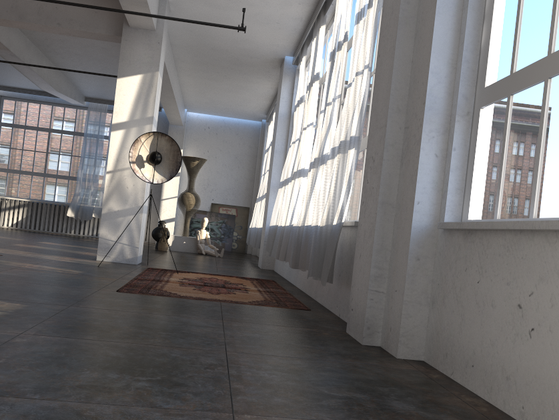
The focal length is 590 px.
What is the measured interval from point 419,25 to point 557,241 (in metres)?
2.11

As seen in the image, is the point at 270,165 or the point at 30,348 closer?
the point at 30,348

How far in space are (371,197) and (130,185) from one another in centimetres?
539

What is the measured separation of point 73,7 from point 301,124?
3.85 meters

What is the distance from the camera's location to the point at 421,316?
12.0ft

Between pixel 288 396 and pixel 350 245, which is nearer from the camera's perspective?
pixel 288 396

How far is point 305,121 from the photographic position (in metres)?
8.54

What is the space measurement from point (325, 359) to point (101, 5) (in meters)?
7.42

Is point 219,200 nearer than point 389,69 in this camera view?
No

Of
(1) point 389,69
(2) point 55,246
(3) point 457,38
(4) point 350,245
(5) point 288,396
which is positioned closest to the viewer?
(5) point 288,396

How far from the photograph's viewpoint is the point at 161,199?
1721 cm

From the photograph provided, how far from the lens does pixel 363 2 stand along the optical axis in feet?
19.2

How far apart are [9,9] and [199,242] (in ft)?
22.1

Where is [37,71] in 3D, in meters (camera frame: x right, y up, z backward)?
(-5.12, 2.91, -12.60)

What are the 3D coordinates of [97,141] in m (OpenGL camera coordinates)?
(-5.29, 1.97, -17.23)

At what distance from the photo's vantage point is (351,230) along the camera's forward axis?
5.21m

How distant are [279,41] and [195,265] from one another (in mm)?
4087

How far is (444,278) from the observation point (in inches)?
137

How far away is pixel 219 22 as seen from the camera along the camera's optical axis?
965cm

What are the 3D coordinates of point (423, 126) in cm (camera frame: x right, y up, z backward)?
(90, 52, -368)

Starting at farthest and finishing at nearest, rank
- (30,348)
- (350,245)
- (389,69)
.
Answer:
1. (350,245)
2. (389,69)
3. (30,348)

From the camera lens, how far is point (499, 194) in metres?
3.16

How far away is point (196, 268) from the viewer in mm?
9231
